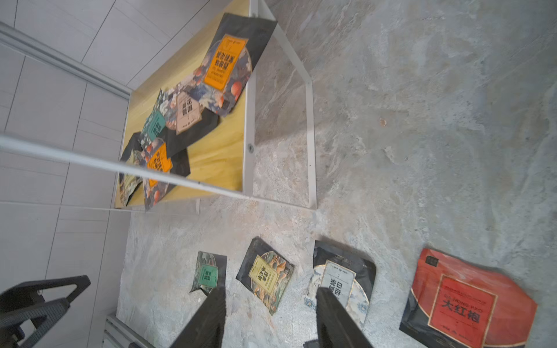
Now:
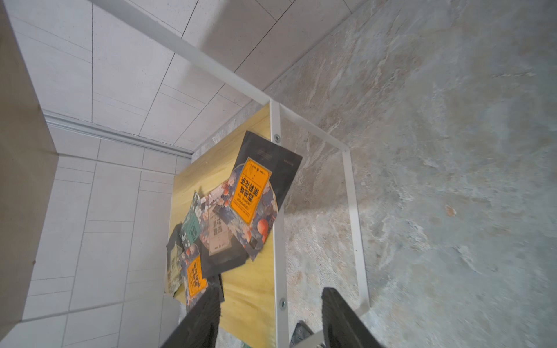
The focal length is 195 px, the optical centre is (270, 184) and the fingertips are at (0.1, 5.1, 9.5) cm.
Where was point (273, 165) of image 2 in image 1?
[250, 34]
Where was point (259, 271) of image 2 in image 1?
[230, 128]
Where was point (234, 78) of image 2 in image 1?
out of view
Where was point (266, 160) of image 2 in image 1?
[243, 32]
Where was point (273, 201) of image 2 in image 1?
[248, 63]
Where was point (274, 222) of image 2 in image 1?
[247, 82]
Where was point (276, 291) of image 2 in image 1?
[246, 137]
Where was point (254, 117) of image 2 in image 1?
[233, 4]
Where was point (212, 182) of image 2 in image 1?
[181, 76]
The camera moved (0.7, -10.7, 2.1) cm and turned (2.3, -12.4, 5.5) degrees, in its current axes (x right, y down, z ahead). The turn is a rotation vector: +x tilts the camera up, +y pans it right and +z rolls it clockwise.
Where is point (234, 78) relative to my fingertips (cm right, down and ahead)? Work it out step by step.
Match in image 1: out of view, so can't triangulate
Depth ≈ 15.8 cm
Right of the camera ≈ -2.9 cm
Down from the camera ≈ -8.0 cm
From the fingertips = (right, down, depth) - fingertips = (-2.9, -8.0, 15.8) - (0.1, 5.1, 9.5) = (-3.0, -13.1, 6.3) cm
Would the fingertips close on that exact spot? no
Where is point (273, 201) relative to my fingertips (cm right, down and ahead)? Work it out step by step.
Match in image 1: (248, 63)
Lens distortion: small, but non-square pixels can throw off triangulation
Depth ≈ 16.3 cm
Right of the camera = (x - centre x) * depth / focal length = (273 - 270) * 16.3 / 195 = 0.3 cm
Down from the camera = (y - centre y) * depth / focal length = (201 - 184) * 16.3 / 195 = 1.4 cm
From the fingertips = (right, down, depth) - fingertips = (0.3, 1.4, 16.3) - (0.1, 5.1, 9.5) = (0.2, -3.7, 6.8) cm
Would the fingertips close on that exact spot? no
